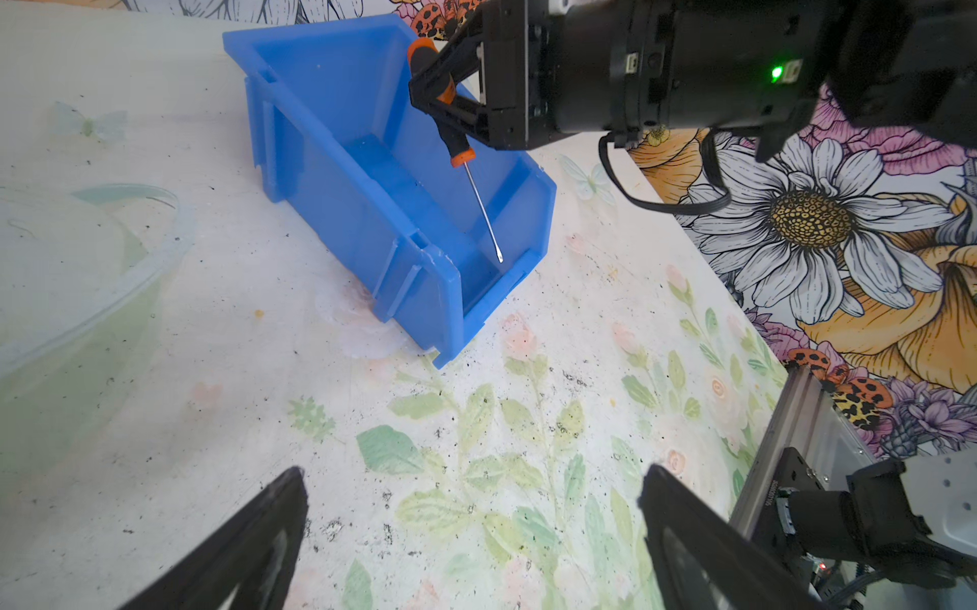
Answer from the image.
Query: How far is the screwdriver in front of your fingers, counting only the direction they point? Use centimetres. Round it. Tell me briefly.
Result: 21 cm or so.
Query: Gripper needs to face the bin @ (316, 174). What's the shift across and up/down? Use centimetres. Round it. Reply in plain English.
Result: 11 cm left and 5 cm up to line up with the bin.
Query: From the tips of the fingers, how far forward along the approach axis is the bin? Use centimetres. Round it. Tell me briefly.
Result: It's 20 cm.
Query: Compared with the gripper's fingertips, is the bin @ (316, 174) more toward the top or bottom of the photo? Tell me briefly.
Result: The bin @ (316, 174) is closer to the top edge than the gripper's fingertips.
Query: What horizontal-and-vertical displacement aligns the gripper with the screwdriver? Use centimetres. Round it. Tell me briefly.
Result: Go 1 cm left and 6 cm up.
